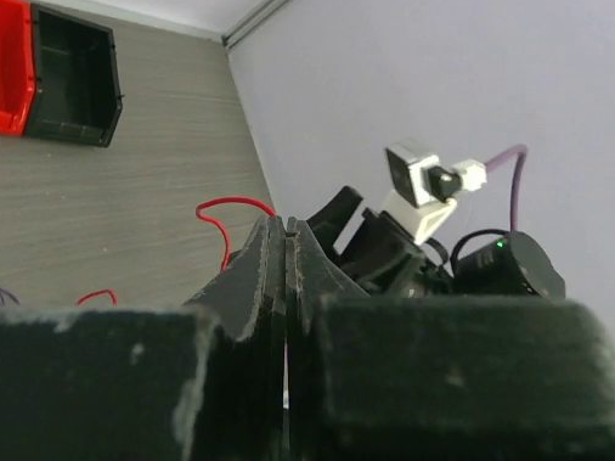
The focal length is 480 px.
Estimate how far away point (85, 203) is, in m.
0.678
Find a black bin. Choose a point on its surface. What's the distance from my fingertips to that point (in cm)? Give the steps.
Where the fingertips would meet: at (283, 232), depth ~ 14.9 cm
Black bin: at (78, 99), depth ~ 73.2 cm
Ahead = object depth - fingertip depth = 73.2 - 14.9 = 58.3 cm
Right of the fingertips ~ -32.9 cm
Down from the fingertips ~ -13.4 cm
Total distance = sqrt(ahead**2 + right**2 + down**2) = sqrt(58.3**2 + (-32.9)**2 + (-13.4)**2) = 68.3 cm
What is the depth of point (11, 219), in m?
0.597
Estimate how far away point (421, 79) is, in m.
0.818
